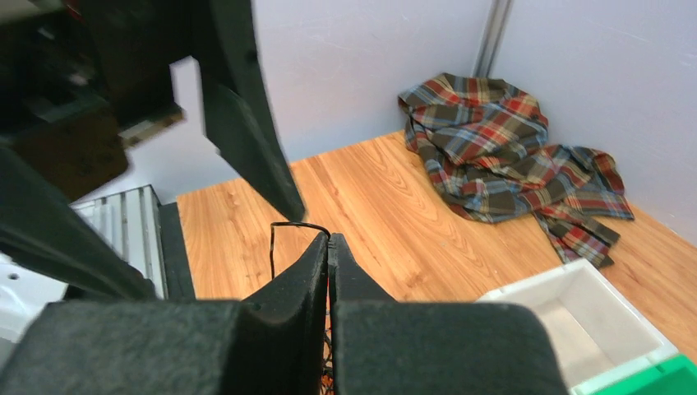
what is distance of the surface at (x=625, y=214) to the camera That's 22.5 inches.
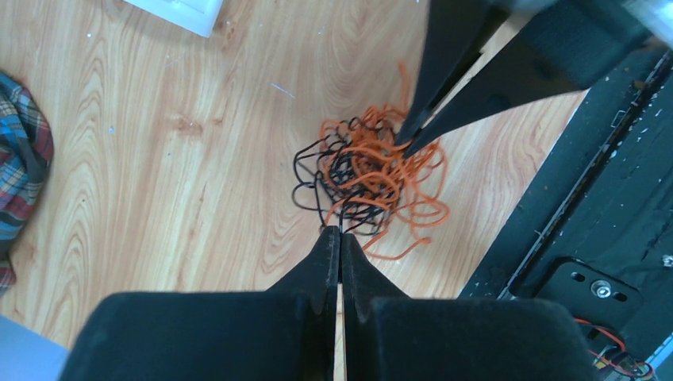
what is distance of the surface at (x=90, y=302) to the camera That's 15.1 inches.
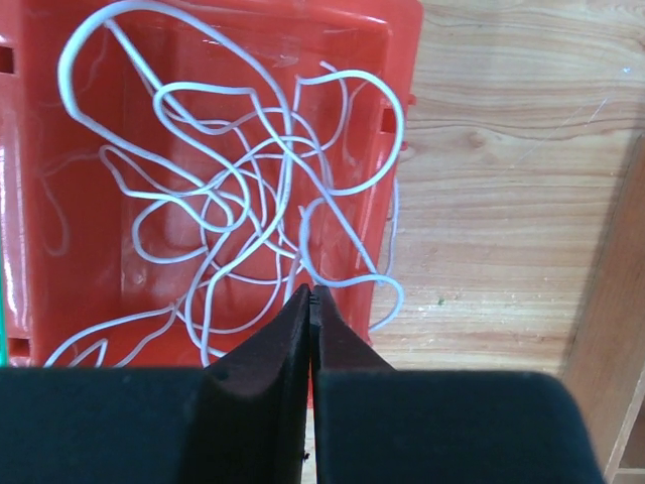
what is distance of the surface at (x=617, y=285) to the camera That's 9.0 inches.
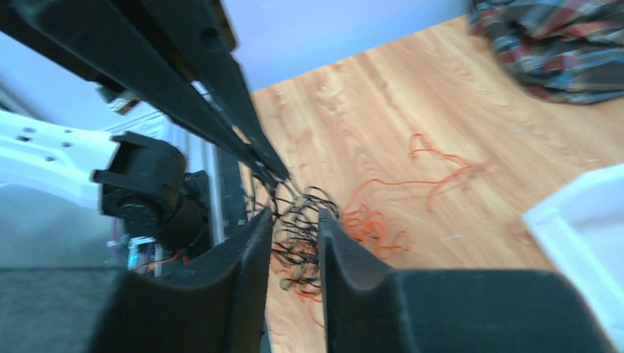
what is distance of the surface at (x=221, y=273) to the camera That's 2.9 inches.
